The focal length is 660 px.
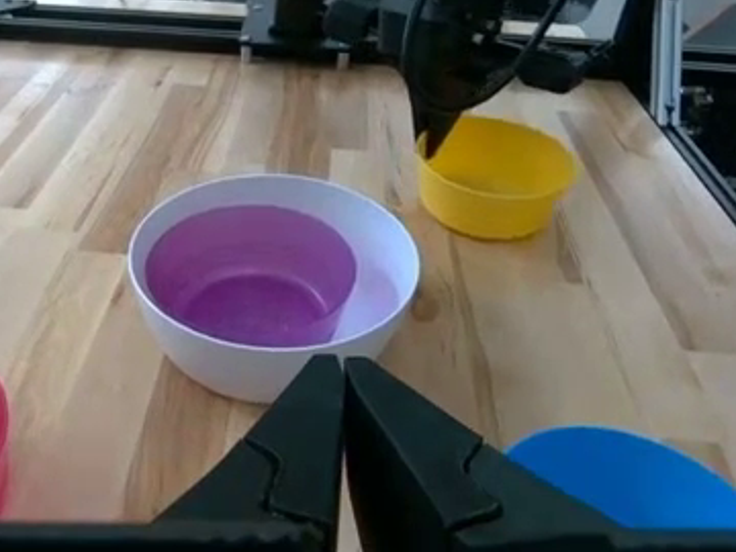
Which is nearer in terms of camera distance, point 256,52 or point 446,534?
point 446,534

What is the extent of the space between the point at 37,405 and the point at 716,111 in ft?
2.546

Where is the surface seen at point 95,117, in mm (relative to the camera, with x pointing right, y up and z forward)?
(-263, 153, 609)

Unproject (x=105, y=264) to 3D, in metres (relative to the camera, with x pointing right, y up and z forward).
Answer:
(-0.184, 0.008, 0.443)

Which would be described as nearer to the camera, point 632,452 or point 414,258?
point 632,452

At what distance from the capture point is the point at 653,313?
46.8 cm

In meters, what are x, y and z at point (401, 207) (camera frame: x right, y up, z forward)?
(0.025, 0.055, 0.538)

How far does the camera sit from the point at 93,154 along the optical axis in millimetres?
557

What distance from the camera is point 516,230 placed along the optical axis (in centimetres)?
51.1

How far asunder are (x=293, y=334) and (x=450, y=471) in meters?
0.341

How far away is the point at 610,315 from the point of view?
461 mm

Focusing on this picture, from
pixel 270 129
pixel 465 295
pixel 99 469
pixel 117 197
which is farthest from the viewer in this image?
pixel 270 129

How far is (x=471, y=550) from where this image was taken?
0.182ft

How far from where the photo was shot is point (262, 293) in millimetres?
433

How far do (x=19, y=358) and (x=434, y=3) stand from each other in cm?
34.0

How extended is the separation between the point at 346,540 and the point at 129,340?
17.8 centimetres

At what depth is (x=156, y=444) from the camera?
33.5 centimetres

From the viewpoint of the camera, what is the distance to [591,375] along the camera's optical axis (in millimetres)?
416

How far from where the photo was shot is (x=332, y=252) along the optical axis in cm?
43.2

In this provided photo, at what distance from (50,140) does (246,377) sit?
1.218 ft

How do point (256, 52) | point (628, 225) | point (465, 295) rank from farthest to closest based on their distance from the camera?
point (256, 52)
point (628, 225)
point (465, 295)

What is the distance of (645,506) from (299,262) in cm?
23.9
